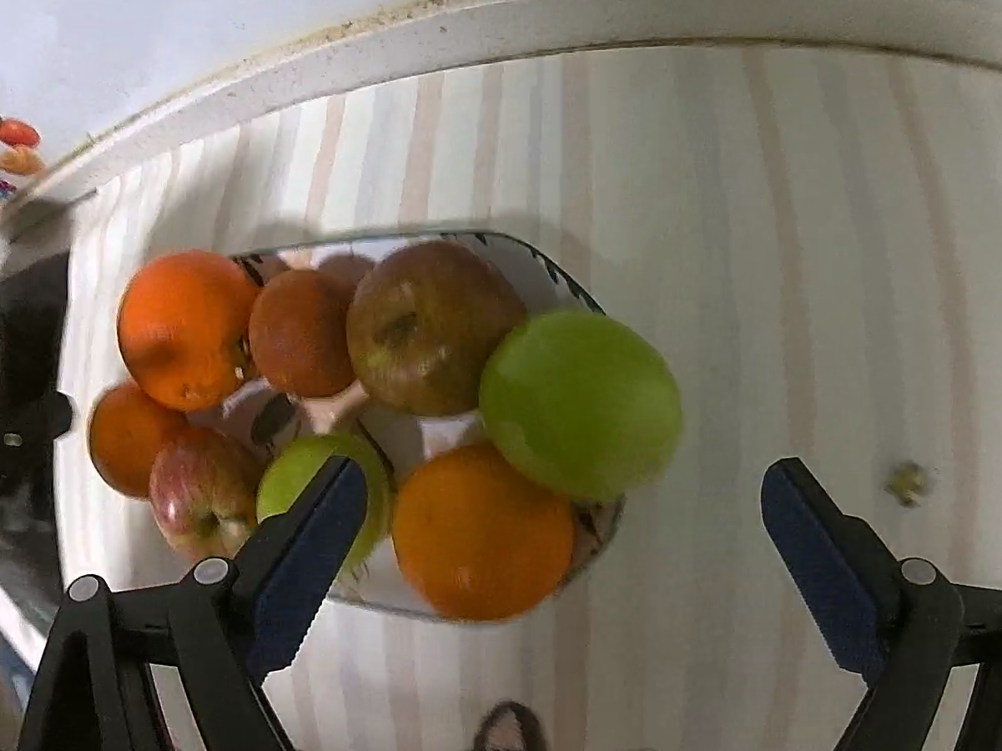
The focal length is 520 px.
1. Estimate depth: the small yellow-green scrap.
17.6 centimetres
2. Next, the distance between the brown-red apple at <433, 329> and the striped cloth at <858, 287>.
17.7 centimetres
3. Which object has the greater depth, the patterned bowl or the green apple at <579, 404>?
the patterned bowl
4. What's the distance to the striped cloth from the camera position?
19.9 centimetres
5. Tell me the distance between the camera and the white wall ledge.
22.9 centimetres
